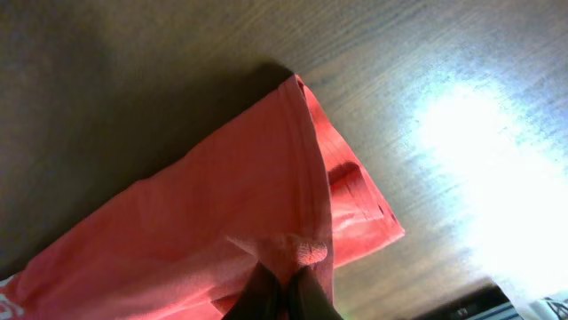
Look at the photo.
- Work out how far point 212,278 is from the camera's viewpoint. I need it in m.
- Approximately 0.244 m
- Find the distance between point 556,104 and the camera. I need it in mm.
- Approximately 226 mm
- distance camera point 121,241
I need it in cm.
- Approximately 25.9 cm
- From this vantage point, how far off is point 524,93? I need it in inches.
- Approximately 8.7 in
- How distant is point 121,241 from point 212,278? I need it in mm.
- Approximately 92 mm
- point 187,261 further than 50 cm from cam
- No
